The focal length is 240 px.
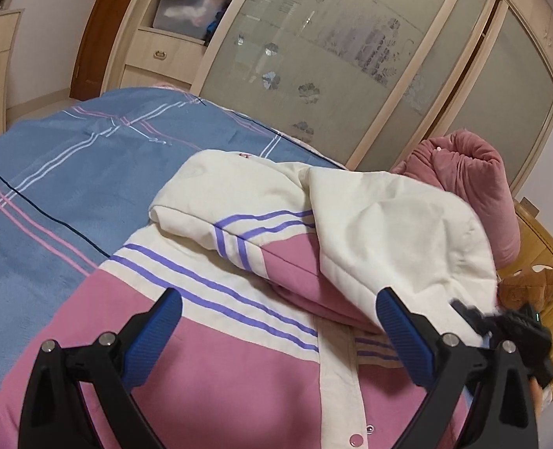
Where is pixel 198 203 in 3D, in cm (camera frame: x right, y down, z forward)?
(-9.0, -2.4, 26.6)

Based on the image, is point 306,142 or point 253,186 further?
point 306,142

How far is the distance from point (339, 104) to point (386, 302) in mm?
1022

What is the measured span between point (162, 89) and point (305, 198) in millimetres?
678

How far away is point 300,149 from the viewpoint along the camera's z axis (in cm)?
80.2

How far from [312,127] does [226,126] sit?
0.472 m

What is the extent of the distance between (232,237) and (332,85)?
91.3 cm

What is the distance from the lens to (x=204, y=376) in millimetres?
169

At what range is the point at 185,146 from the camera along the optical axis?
477 millimetres

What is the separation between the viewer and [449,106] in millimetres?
840

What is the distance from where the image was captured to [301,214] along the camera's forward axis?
0.332m

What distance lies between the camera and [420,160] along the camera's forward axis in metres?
0.802

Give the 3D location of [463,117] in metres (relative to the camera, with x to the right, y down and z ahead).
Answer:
(0.948, -0.545, 0.846)

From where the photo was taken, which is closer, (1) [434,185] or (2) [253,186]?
(2) [253,186]

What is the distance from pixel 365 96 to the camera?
0.888 metres

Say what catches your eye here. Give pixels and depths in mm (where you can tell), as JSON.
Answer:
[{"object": "rolled pink blanket", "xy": [469, 175], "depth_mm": 605}, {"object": "brown plush toy", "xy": [528, 285]}, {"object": "blue striped bedcover", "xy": [42, 191]}]

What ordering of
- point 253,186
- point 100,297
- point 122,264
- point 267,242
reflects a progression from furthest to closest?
point 253,186 → point 267,242 → point 122,264 → point 100,297

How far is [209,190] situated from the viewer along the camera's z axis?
0.940ft
